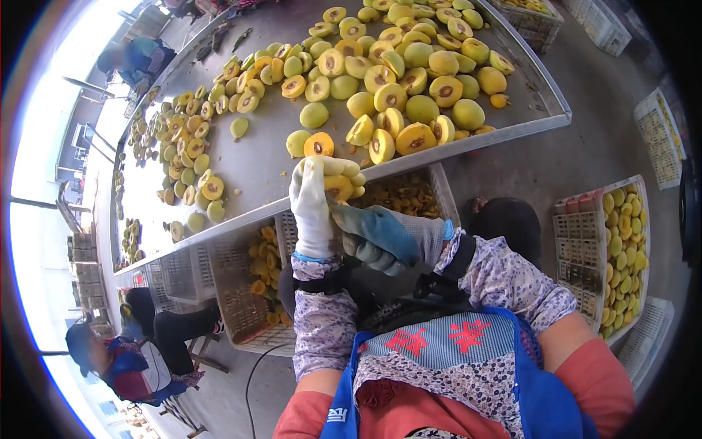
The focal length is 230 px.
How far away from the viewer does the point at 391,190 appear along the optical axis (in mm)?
682

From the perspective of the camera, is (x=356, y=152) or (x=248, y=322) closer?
(x=356, y=152)

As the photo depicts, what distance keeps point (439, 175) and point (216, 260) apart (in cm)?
74.1

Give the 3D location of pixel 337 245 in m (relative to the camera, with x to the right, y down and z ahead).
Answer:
(-0.025, 0.051, 0.325)

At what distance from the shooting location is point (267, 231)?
790 mm

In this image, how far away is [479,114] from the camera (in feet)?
1.051

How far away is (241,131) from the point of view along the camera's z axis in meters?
0.481

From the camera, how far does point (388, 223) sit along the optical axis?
26.2cm

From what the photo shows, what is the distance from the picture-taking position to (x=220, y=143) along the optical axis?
51.8cm

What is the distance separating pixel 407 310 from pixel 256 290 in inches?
26.37

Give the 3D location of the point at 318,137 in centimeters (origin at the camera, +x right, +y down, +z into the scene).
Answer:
(-6.6, -13.4, 39.4)

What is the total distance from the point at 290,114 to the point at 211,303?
101.0 centimetres

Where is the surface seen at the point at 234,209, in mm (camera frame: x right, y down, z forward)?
(-283, -4, 477)

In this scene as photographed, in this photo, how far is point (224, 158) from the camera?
50.4 cm

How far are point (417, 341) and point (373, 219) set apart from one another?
163 mm

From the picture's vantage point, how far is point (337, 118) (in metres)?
0.421

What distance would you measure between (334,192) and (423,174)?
0.456m

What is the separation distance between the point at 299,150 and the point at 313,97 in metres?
0.117

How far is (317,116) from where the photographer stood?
41.5 centimetres
